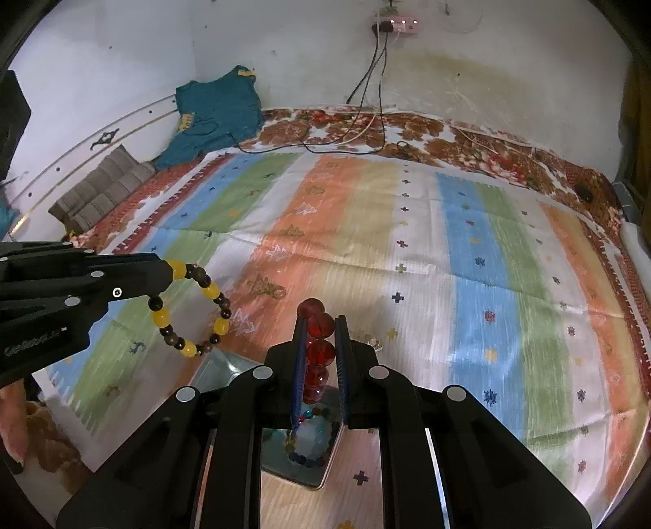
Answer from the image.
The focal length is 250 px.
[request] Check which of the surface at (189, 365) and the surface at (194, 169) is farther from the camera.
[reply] surface at (194, 169)
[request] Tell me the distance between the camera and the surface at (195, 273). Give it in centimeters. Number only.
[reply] 14.5
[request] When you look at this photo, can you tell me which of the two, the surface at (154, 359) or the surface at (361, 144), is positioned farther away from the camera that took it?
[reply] surface at (361, 144)
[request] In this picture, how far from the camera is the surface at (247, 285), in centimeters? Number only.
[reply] 34.7
